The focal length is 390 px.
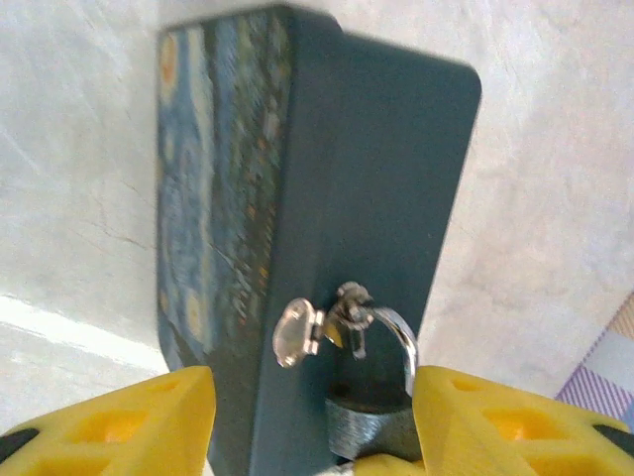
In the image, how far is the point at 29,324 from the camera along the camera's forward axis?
19.7 centimetres

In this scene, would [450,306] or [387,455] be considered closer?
[387,455]

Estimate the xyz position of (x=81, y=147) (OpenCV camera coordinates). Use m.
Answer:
(-0.108, -0.043, 0.181)

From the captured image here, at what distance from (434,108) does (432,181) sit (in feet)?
0.074

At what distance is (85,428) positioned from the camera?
6.6 cm

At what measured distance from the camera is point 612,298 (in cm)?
65.5

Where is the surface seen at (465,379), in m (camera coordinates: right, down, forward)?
(0.032, 0.029, 0.081)

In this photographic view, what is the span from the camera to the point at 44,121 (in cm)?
17.0

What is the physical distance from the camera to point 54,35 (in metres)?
0.162

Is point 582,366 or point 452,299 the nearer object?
point 452,299

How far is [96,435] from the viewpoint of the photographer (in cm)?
6.9

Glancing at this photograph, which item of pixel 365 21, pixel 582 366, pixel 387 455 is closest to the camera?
pixel 387 455

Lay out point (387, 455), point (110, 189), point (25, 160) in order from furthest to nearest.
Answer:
point (110, 189)
point (25, 160)
point (387, 455)

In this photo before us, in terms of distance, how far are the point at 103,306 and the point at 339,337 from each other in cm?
15.5

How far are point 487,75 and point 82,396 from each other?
0.360 metres

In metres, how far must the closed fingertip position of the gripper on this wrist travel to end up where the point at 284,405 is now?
0.033

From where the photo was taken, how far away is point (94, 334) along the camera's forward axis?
0.217 metres

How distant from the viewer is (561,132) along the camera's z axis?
0.387m

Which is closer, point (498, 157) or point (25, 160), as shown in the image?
point (25, 160)

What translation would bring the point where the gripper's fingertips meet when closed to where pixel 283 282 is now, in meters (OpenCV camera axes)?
(-0.008, -0.024, 0.013)

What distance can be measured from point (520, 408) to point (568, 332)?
2.163 ft

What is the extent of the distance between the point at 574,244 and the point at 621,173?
10.9 centimetres

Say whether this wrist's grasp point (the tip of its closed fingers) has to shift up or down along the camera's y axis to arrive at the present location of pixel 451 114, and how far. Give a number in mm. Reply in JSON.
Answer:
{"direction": "up", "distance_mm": 73}

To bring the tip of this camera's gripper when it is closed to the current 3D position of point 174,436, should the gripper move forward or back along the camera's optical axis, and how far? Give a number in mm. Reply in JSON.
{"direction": "back", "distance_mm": 25}

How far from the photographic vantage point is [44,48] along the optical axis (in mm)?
162

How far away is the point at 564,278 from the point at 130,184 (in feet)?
1.790

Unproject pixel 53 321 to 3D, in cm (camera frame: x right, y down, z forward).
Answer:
(-13.6, 4.3, 20.3)
